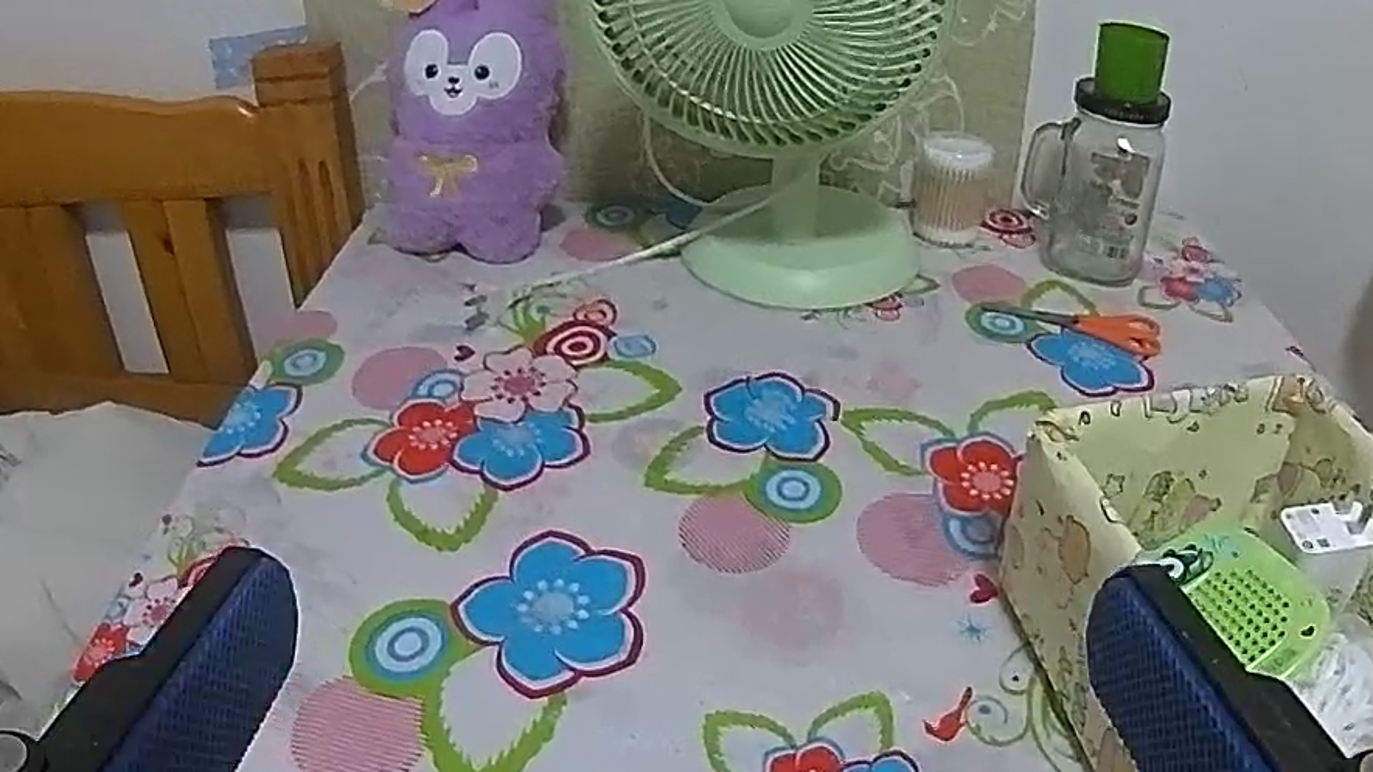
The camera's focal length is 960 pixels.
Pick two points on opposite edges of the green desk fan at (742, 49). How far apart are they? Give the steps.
Real size ~ 19.2 cm
Endpoints: (595, 29), (923, 74)
Size in the image = sqrt((923 - 595)**2 + (74 - 29)**2) = 331 px
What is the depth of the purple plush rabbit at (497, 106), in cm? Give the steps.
Real size ~ 12.0 cm
Endpoints: (392, 102), (555, 109)
Size in the image = sqrt((555 - 392)**2 + (109 - 102)**2) = 163 px
Depth = focal length * real size / size in the image = 960 * 12.0 / 163 = 70.7 cm
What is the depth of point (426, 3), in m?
0.667
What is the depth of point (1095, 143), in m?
0.623
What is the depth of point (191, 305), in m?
0.794
